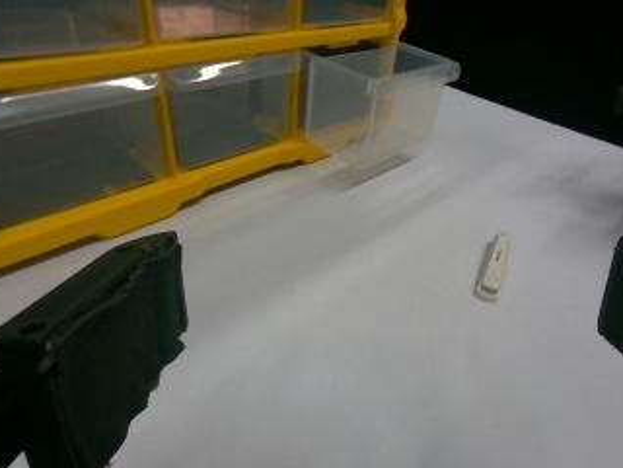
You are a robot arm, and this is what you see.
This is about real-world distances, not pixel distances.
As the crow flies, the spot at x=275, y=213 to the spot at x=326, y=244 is 5cm.
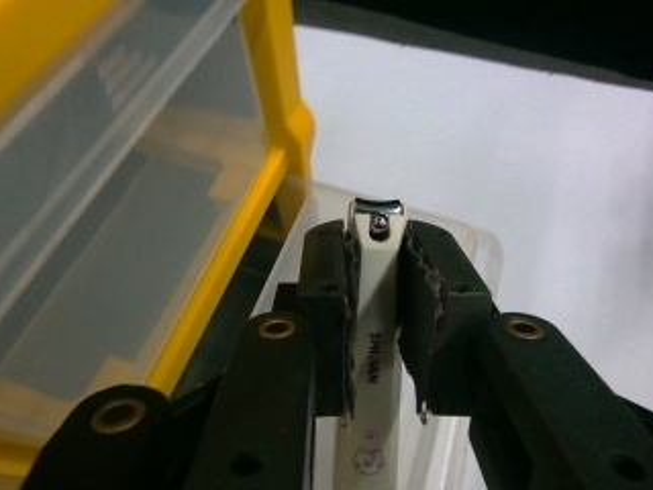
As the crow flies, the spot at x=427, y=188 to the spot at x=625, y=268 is 13cm.
